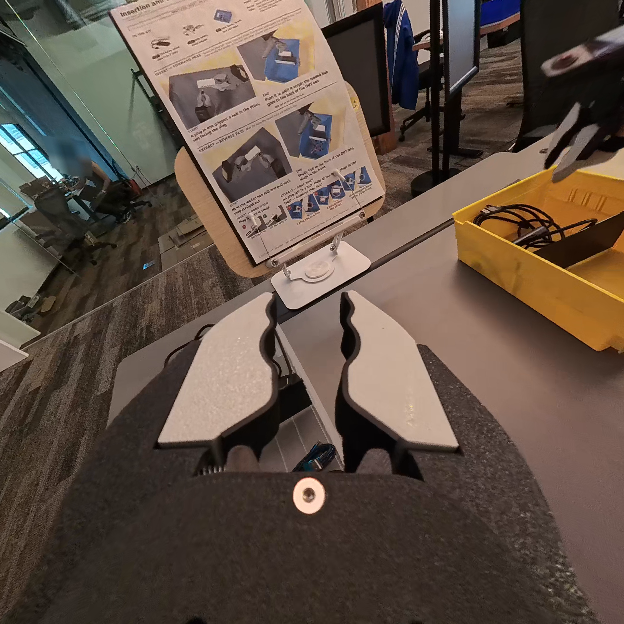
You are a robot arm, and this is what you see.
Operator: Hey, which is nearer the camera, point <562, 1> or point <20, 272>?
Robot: point <562, 1>
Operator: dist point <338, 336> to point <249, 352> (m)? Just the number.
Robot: 0.419
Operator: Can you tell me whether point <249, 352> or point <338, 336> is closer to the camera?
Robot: point <249, 352>
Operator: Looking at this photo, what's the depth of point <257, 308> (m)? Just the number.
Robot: 0.111
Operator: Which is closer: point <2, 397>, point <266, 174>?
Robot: point <266, 174>
